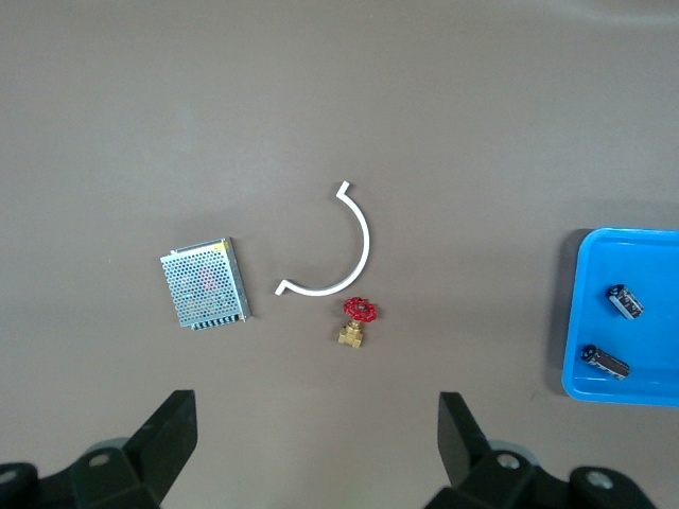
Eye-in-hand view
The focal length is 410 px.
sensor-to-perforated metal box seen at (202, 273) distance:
60.8 cm.
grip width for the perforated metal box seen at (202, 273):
10.6 cm.
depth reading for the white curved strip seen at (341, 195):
60.0 cm.
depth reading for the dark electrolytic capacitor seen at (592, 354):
60.4 cm.
